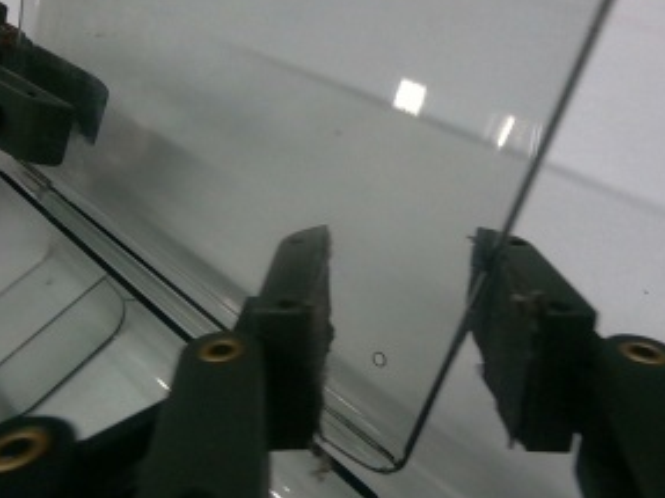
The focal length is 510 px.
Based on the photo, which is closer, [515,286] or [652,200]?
[515,286]

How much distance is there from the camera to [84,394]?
17.9 centimetres

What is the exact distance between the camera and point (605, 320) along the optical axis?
16.2cm

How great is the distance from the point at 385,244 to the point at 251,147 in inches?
3.62

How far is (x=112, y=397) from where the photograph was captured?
0.177 metres

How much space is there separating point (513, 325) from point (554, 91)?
192 mm

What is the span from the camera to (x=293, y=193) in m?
0.223

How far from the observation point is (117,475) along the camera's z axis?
0.066 m

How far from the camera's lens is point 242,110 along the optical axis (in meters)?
0.266

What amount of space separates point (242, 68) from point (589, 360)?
263 mm

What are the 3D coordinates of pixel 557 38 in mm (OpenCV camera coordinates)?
(118, -111, 258)

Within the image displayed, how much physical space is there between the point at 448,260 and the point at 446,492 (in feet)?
0.263

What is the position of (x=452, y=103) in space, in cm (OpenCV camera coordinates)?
(5.9, -7.1, 24.1)

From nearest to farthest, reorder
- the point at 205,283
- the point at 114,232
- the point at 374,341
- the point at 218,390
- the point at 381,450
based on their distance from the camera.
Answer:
the point at 218,390
the point at 381,450
the point at 374,341
the point at 205,283
the point at 114,232

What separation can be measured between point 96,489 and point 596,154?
0.213m

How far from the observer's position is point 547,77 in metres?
0.241

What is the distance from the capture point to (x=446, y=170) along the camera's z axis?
8.49 inches

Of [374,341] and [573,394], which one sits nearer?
[573,394]

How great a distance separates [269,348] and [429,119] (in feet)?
0.611

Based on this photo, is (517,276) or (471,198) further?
(471,198)

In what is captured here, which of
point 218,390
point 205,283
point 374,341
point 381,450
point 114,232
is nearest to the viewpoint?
point 218,390

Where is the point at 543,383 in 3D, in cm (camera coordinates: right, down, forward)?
(3.2, 2.0, 7.4)

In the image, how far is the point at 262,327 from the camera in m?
0.076
